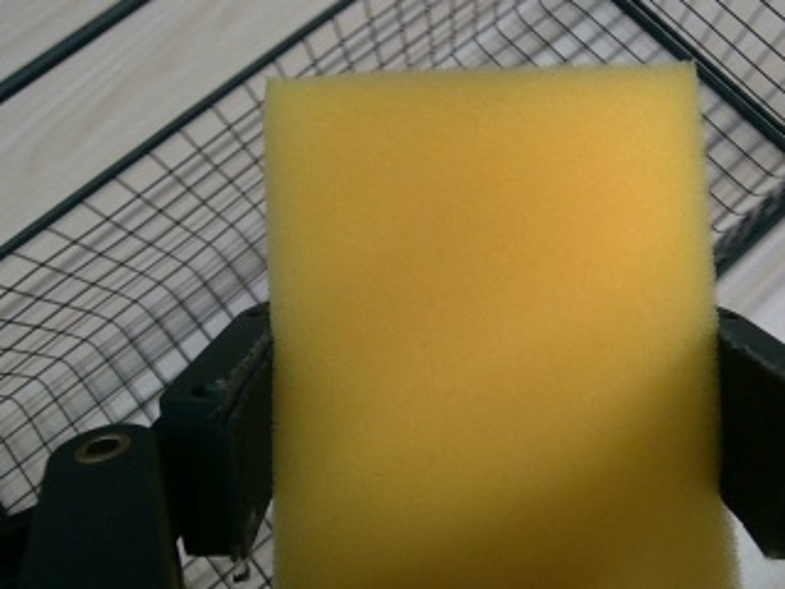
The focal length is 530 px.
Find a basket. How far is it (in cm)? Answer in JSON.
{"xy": [62, 332], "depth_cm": 22.8}
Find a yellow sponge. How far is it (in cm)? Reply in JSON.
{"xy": [491, 283], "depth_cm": 7.2}
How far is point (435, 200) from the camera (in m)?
0.072
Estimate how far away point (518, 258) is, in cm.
7.2
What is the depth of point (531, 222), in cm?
7.2
